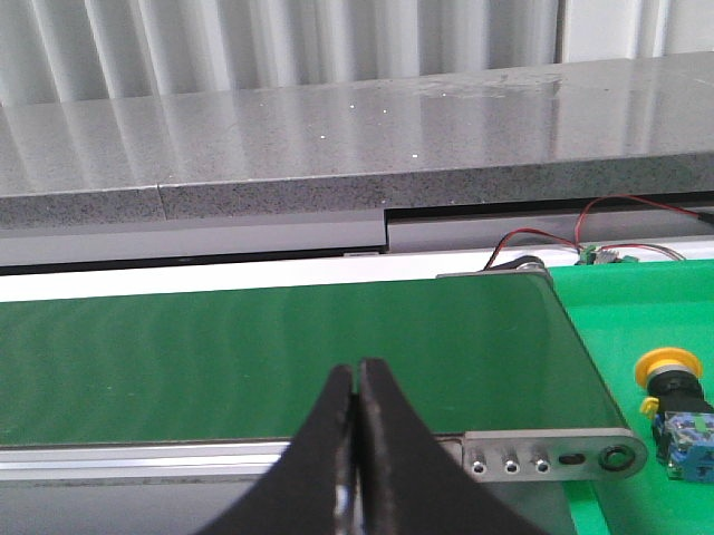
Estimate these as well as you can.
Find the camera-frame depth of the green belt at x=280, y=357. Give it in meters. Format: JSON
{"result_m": 0.329}
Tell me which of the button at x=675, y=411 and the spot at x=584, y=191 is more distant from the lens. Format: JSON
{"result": "spot at x=584, y=191"}
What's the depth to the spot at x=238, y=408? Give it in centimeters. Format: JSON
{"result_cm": 29.2}
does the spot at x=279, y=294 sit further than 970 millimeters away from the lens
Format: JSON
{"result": false}
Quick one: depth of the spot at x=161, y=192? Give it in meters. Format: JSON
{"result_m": 0.560}
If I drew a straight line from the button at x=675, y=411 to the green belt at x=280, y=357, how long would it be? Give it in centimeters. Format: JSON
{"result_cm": 22.9}
